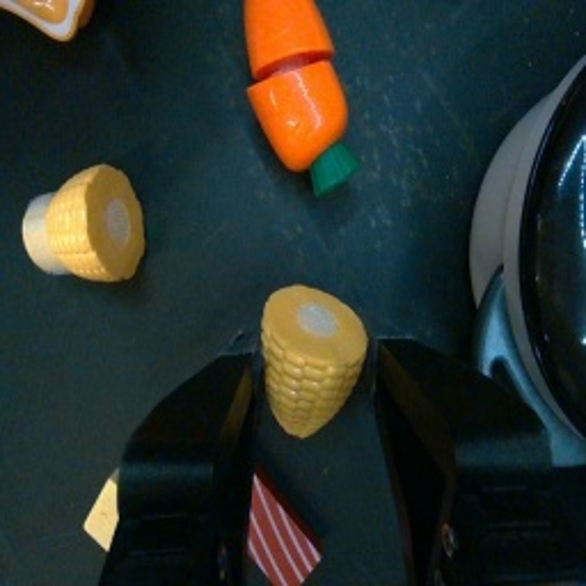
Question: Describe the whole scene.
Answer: A black gripper reaches over a dark surface, with a yellow toy corn piece between its fingers. Another corn piece and an orange toy carrot with a green top lie farther off, and part of a pale pot with a dark shiny top shows on the right. A red striped piece and a small pale yellow piece are near the bottom, and part of an orange-brown piece shows in the top left corner.

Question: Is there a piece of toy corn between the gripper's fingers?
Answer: Yes, there is.

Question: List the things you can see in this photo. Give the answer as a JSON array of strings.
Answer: ["toy carrot in two pieces", "two toy corn pieces", "black gripper fingers", "pale pot with a dark shiny top", "red piece with pale stripes", "small pale yellow piece", "orange-brown piece with a pale edge", "dark surface"]

Question: What distance is there between the carrot located at 301,88 and the point at 191,46 (m)? Digits only.
Answer: 0.067

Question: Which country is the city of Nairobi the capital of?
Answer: Nairobi is the capital of Kenya.

Question: Does the camera see the point at 534,495 at a greater distance than the carrot located at 301,88?
Answer: no

